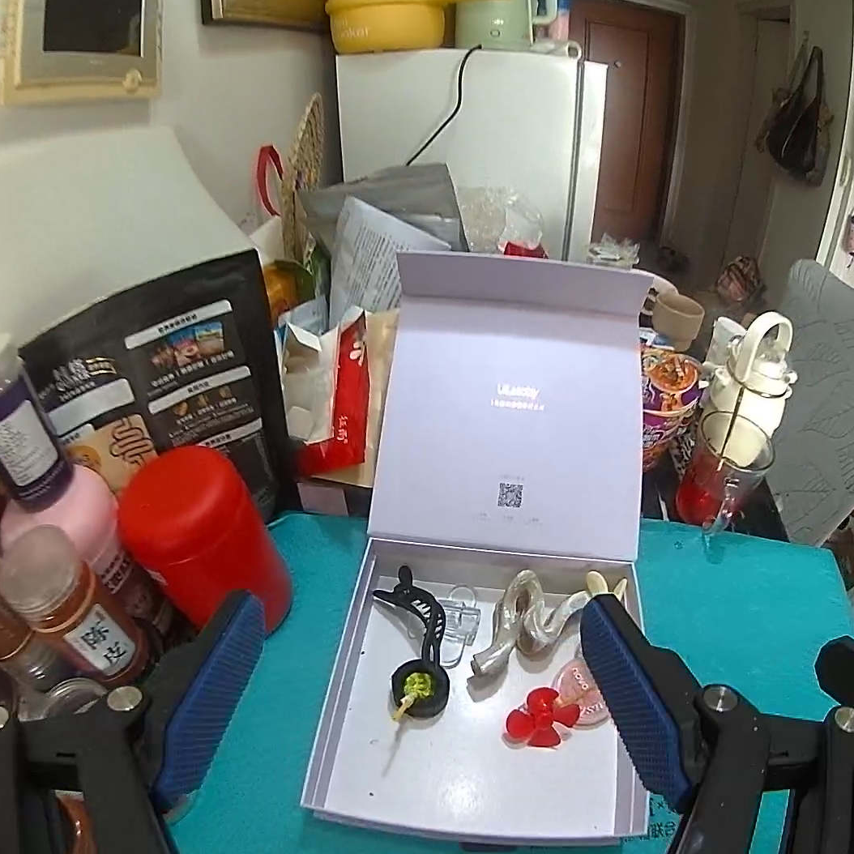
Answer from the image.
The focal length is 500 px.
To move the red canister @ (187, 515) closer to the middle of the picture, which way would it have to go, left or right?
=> right
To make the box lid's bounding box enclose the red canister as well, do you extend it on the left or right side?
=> left
